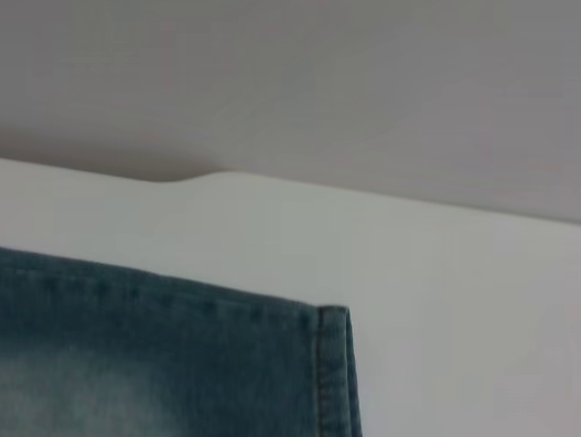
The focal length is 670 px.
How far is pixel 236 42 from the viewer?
374mm

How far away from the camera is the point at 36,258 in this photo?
1.331 feet

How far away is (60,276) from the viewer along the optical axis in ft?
1.307

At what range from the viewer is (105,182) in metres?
0.463

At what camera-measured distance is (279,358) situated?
0.376 meters

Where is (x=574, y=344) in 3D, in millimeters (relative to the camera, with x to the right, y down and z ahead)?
(174, 78, 414)

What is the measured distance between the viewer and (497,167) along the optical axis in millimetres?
440

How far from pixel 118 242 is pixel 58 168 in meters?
0.084

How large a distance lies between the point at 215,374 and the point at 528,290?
21.4 centimetres

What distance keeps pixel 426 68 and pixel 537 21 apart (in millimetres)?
62

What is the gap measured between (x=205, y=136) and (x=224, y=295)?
0.112m

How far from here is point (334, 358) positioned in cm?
38.0

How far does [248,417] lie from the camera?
0.349 meters

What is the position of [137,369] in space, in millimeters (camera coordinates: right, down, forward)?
(-83, 81, 362)

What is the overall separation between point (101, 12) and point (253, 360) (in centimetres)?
20.9

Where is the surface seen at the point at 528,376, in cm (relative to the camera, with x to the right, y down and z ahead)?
(13.9, 9.2, 39.3)

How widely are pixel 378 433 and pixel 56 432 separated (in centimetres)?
16.4

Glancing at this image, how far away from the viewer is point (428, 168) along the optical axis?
45.0 cm
